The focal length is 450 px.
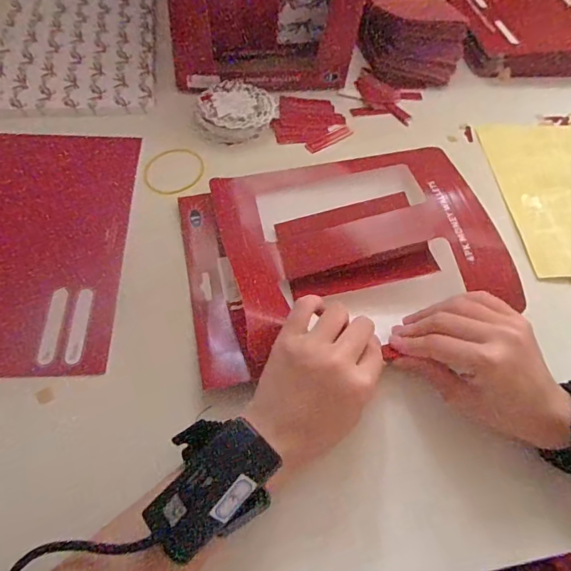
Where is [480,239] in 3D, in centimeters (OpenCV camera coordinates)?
(15.8, -3.7, 36.5)

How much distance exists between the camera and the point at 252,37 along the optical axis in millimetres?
514

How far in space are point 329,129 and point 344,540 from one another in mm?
399

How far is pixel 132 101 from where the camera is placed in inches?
19.35

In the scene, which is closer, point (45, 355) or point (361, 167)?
point (45, 355)

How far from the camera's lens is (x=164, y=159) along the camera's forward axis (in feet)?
1.486

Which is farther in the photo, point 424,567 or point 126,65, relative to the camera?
point 126,65

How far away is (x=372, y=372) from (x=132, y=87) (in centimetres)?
41.6

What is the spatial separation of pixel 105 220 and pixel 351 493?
0.304 meters

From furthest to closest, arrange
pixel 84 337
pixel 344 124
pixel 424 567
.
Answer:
pixel 344 124 → pixel 84 337 → pixel 424 567

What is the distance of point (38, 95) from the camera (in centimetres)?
47.9

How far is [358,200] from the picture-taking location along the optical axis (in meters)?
0.428

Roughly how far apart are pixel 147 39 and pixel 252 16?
0.144 meters

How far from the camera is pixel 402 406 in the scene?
1.094ft

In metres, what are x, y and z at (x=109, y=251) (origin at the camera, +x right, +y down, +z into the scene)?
(-0.151, -0.029, 0.386)

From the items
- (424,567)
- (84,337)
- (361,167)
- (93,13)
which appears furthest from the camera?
(93,13)

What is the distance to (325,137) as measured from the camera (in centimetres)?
49.8

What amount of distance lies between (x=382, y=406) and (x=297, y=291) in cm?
11.5

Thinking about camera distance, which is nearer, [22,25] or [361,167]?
[361,167]

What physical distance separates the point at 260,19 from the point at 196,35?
3.03 inches

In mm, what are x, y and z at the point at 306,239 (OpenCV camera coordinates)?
(19, -42, 406)

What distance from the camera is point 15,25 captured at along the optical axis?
53.5cm

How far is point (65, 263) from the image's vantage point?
1.240 feet
